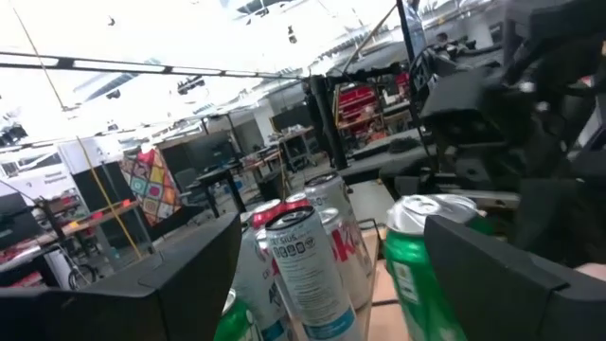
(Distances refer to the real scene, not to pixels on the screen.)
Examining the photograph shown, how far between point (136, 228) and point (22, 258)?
160.5cm

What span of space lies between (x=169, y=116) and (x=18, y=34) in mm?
2223

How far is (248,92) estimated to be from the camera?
17.301ft

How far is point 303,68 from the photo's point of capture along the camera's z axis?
5220 millimetres

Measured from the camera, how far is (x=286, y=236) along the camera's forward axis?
289mm

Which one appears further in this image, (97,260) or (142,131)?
(142,131)

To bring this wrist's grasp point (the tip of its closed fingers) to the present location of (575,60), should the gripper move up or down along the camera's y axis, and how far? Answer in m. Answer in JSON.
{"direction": "up", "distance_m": 0.095}

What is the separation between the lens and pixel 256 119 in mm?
5322

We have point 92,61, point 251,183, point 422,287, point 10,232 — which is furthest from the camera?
point 251,183

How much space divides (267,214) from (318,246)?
0.800ft

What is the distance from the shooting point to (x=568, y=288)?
0.06 m

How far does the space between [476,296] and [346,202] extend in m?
0.35

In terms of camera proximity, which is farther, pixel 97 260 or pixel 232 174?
pixel 232 174

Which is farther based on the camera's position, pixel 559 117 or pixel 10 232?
pixel 10 232

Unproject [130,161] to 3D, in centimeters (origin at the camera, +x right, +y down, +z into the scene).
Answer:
(-296.2, -19.7, 513.9)

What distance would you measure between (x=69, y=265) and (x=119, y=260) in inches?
34.63

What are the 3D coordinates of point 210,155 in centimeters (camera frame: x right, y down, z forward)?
(-137.4, -25.1, 443.1)

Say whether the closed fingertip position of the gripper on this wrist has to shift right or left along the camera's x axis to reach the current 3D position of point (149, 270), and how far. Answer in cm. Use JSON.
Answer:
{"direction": "left", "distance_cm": 4.3}

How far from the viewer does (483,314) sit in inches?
3.00

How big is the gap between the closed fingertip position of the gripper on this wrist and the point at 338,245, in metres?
0.26

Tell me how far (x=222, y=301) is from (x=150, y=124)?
18.503ft

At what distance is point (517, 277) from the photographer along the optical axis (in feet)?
0.21

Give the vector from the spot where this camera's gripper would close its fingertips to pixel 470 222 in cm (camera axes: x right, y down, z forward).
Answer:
(8.3, 0.9, 6.3)

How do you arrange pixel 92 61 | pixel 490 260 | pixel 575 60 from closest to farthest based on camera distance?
pixel 490 260, pixel 575 60, pixel 92 61

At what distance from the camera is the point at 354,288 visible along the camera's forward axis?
373mm

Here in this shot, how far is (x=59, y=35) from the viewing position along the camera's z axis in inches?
129.37

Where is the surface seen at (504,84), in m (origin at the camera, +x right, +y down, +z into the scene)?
(0.119, -0.053, 0.181)
